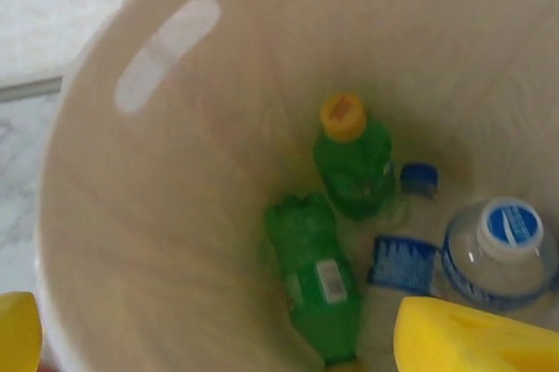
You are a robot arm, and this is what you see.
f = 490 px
State the lateral offset of the orange cap at (343, 114) with respect to the gripper tips. No need to be exact. Write numbers in words. Answer: right: nine centimetres
Could you tell me the side and height adjustment to line the gripper up with the bin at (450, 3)? No need to be exact. Write numbers in words. Answer: right: thirteen centimetres; up: three centimetres
Can you tell how far the orange cap at (343, 114) is from the camera? No need to be exact. Write numbers in words. Answer: thirty-five centimetres
